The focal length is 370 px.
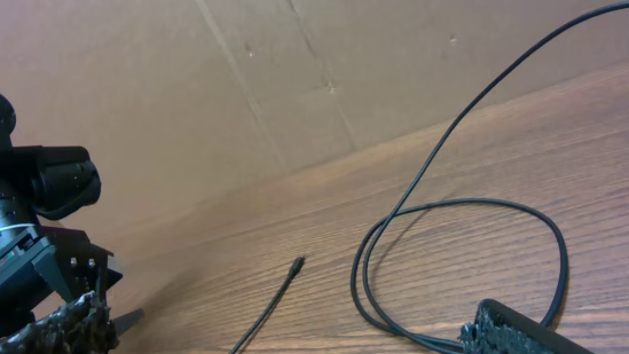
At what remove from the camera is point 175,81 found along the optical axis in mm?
673

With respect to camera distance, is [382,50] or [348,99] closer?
[382,50]

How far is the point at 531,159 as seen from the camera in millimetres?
418

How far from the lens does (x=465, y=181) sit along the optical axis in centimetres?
43.8

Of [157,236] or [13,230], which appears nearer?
[13,230]

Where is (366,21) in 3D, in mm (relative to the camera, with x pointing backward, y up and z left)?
(-553, 230, -75)

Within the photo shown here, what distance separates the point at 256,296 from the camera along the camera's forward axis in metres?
0.426

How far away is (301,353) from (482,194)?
247 millimetres

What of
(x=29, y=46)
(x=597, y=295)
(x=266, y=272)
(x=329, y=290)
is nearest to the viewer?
(x=597, y=295)

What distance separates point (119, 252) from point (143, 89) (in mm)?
343

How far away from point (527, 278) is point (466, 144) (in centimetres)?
24.6

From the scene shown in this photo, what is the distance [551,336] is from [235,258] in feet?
1.590

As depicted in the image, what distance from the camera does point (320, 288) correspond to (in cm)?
39.2

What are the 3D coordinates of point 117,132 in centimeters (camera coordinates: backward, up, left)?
(-76.2, 9.5, 41.7)

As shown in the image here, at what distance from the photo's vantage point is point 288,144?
0.682 m

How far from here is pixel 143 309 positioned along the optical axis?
0.515 meters

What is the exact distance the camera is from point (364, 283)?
36.3 cm

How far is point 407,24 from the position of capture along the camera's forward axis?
0.543m

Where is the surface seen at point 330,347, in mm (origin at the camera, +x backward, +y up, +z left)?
(-320, -147, -14)

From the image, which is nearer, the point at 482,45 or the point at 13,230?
the point at 13,230

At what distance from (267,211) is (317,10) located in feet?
1.051

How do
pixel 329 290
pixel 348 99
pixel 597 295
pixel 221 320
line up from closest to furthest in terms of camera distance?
pixel 597 295 → pixel 329 290 → pixel 221 320 → pixel 348 99

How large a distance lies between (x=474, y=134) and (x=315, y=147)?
26.6cm
